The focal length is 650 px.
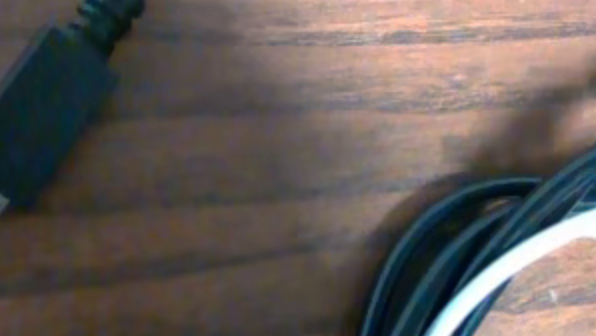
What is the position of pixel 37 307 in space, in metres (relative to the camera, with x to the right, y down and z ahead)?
(-0.035, 0.019, 0.090)

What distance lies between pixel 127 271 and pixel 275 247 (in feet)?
0.071

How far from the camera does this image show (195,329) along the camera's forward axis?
0.312ft

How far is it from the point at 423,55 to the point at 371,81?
11mm

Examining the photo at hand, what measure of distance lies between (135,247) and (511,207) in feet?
0.199

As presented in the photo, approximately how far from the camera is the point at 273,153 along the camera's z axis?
10.2cm

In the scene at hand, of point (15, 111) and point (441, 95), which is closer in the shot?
point (15, 111)

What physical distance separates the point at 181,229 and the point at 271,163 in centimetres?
1.7

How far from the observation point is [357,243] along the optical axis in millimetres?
104

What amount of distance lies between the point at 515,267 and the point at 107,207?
62mm

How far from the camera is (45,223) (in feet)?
0.300

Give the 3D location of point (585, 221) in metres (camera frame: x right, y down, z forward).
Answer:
(0.049, 0.009, 0.106)

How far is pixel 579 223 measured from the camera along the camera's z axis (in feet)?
0.344

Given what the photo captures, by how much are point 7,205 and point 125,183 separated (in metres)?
0.015

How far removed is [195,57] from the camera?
0.100 m

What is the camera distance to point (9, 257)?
90 mm

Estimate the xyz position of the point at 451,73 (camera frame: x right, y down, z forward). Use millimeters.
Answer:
(27, -16, 112)

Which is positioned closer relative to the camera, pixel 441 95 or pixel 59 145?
pixel 59 145

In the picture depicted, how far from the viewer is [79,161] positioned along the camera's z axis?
9.4cm

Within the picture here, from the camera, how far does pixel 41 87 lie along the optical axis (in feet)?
0.295
